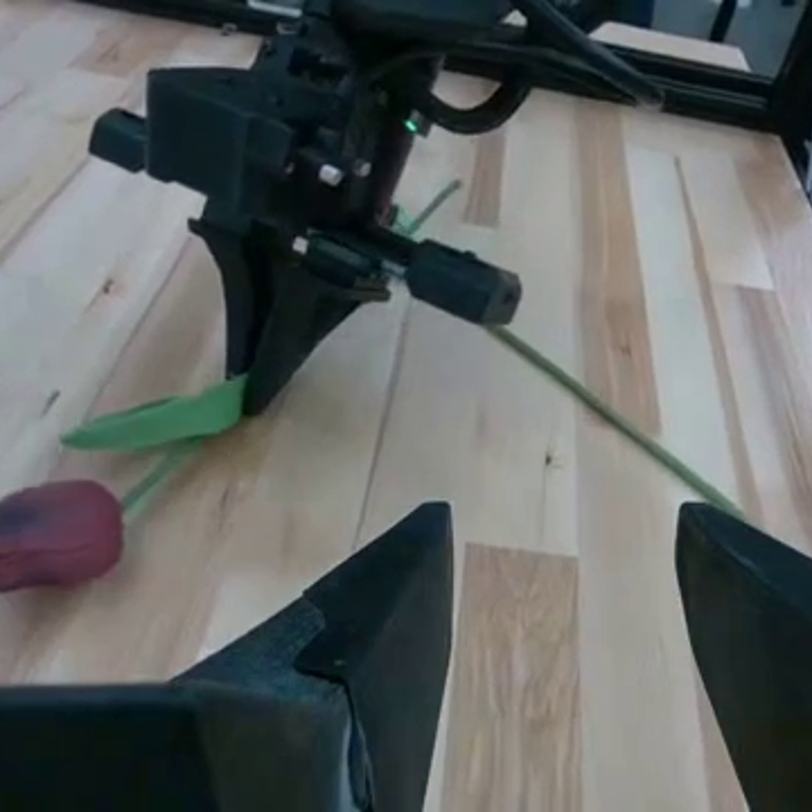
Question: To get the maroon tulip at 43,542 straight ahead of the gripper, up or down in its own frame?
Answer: down

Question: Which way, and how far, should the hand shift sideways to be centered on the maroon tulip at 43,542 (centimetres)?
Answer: 15.9 cm to the left

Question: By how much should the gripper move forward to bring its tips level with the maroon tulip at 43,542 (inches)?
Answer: roughly 4.4 in

